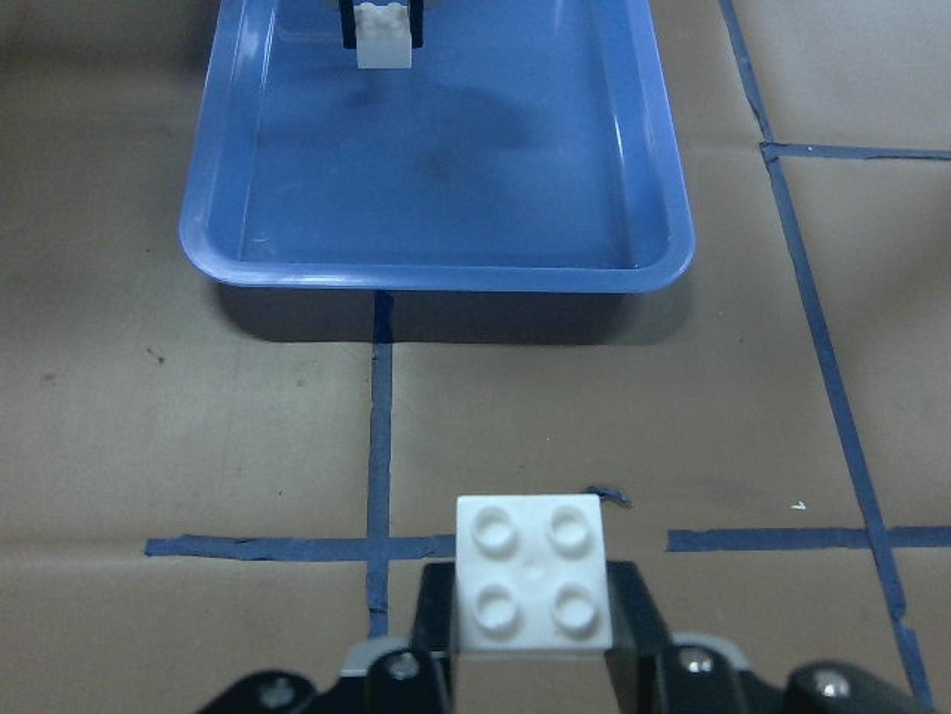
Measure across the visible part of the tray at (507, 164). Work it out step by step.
Actual size ~ 26.1 cm
Opposite edges: (195, 146), (675, 146)
Size in the image = 675 - 195 = 480 px
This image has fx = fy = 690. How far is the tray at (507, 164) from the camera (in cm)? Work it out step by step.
Depth = focal length * actual size / size in the image = 690 * 26.1 / 480 = 37.5 cm
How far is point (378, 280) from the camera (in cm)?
33.7
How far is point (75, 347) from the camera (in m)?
0.345
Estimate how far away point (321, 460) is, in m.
0.328
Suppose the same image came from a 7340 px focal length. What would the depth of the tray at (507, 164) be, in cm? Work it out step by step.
Depth = focal length * actual size / size in the image = 7340 * 26.1 / 480 = 399.1 cm
